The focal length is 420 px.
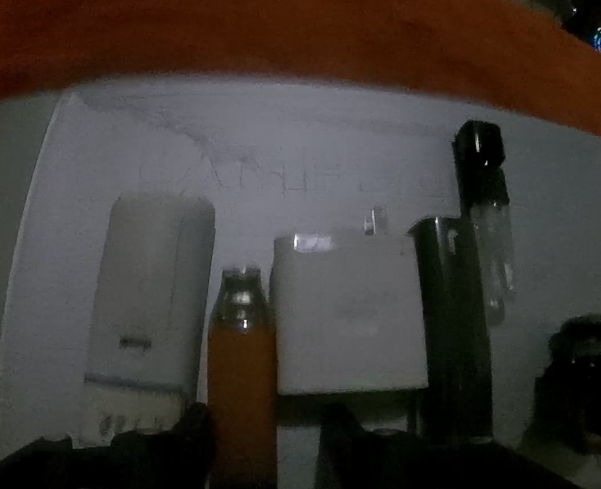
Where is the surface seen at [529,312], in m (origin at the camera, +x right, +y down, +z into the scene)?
(0.111, 0.029, 0.181)

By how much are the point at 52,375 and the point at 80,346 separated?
0.72 inches

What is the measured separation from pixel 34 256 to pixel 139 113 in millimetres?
86

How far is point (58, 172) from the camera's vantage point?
0.583ft

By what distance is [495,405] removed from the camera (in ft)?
0.54

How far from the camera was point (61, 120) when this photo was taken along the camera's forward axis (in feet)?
0.62

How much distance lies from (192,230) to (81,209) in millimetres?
57

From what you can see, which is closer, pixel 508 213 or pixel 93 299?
pixel 93 299

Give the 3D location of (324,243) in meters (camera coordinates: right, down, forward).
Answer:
(0.009, 0.000, 0.156)

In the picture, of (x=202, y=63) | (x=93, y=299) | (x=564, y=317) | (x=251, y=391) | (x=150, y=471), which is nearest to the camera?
(x=150, y=471)

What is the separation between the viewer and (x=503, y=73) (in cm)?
25.1

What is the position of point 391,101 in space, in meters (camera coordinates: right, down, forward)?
(0.048, -0.077, 0.214)

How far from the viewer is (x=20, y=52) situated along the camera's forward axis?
202mm

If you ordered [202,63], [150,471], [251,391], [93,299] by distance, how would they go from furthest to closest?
[202,63] > [93,299] > [251,391] > [150,471]

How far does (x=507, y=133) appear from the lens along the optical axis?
0.705 ft

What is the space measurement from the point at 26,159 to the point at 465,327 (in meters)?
0.22

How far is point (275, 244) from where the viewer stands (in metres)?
0.16

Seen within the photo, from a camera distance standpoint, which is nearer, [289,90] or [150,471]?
[150,471]

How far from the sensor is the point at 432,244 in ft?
0.54

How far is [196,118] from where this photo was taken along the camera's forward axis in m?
0.20

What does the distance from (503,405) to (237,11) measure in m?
0.26

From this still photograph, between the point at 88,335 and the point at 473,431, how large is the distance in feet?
0.52
